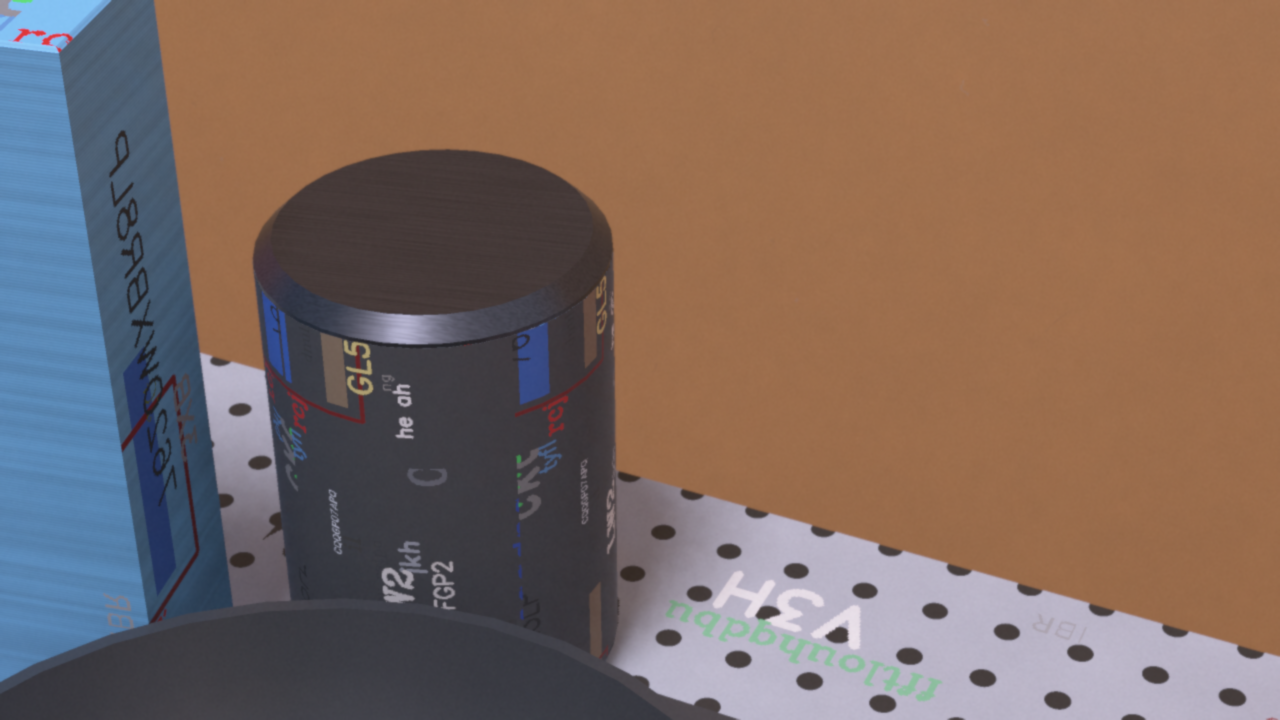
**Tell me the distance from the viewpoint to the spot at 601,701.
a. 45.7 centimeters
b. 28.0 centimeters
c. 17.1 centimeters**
a

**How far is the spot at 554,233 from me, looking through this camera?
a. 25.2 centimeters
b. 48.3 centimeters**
b

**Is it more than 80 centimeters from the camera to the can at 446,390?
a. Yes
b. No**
b

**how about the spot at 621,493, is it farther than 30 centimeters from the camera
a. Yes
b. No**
a

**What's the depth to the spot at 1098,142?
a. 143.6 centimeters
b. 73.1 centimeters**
b

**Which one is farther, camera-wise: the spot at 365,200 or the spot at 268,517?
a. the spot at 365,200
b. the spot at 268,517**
b

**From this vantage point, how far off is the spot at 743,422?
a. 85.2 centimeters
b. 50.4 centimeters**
a

